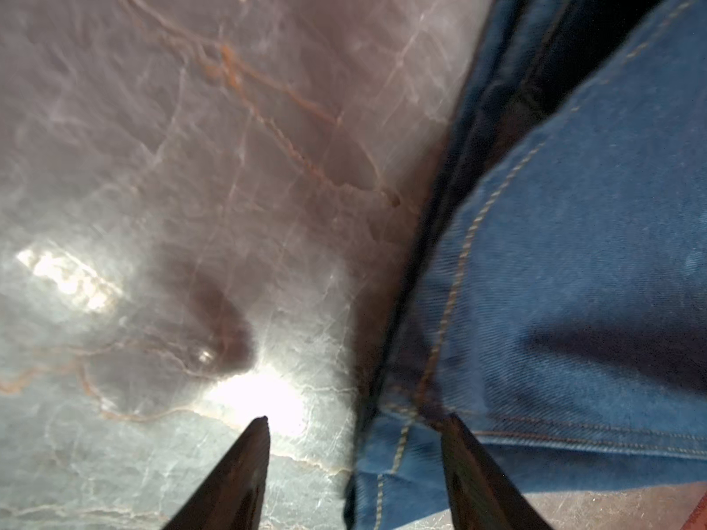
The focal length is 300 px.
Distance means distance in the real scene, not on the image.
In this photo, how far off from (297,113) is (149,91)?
39 millimetres

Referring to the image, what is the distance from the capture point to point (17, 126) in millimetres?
70

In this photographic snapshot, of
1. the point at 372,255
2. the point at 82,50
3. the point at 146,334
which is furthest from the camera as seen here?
the point at 372,255

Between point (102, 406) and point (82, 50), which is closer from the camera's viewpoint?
point (82, 50)

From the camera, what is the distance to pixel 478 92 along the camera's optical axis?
0.390ft

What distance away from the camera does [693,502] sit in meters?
0.536

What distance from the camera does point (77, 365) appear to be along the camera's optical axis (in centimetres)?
8.8

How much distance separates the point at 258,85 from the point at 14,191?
6.6 centimetres

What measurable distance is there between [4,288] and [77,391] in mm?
33

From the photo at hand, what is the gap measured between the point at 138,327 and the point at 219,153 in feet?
0.183

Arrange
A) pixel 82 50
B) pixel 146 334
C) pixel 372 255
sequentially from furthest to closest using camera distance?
pixel 372 255, pixel 146 334, pixel 82 50

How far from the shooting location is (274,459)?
0.127 meters

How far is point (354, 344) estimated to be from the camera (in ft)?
0.421

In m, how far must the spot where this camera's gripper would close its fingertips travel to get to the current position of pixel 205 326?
0.059

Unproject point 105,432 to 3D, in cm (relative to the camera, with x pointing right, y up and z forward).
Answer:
(-8.0, -5.0, 9.6)

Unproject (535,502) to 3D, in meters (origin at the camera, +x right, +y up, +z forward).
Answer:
(0.150, -0.183, 0.245)

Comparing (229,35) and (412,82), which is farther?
(412,82)

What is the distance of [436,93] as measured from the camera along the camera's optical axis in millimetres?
112

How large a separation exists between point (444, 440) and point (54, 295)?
11.9 cm

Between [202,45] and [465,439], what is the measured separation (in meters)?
0.123

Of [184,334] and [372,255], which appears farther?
[372,255]

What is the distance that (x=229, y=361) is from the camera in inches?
4.22

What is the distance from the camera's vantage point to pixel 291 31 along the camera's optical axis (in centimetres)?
8.8

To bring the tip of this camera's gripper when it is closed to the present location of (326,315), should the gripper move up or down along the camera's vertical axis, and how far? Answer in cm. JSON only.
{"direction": "up", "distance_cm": 3.1}

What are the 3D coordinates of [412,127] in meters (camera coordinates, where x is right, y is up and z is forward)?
(0.022, 0.049, 0.112)

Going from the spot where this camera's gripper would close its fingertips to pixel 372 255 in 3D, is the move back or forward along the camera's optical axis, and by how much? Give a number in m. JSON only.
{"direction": "forward", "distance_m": 0.024}

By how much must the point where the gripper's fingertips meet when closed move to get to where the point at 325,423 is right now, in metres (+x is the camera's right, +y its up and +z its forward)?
(-0.013, -0.016, 0.038)
